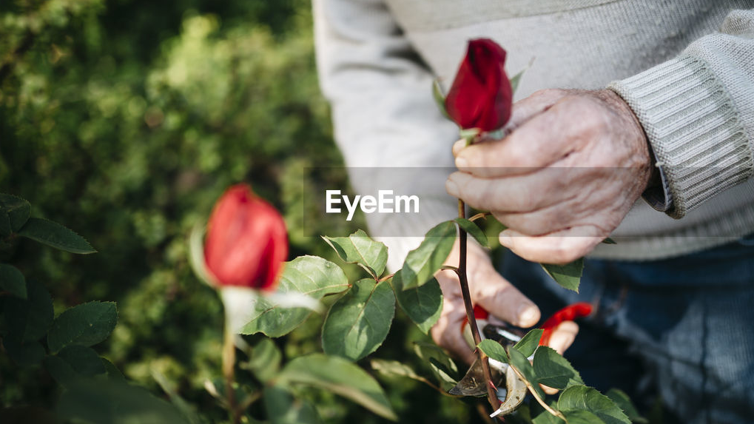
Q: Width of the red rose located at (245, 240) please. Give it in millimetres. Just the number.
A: 39
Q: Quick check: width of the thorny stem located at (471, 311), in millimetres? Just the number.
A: 5
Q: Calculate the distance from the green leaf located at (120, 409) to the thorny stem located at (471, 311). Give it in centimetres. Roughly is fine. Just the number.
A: 22
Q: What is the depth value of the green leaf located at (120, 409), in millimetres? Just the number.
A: 319
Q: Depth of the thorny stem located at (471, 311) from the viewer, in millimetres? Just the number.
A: 451
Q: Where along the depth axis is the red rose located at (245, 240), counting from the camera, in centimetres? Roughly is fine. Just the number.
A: 32
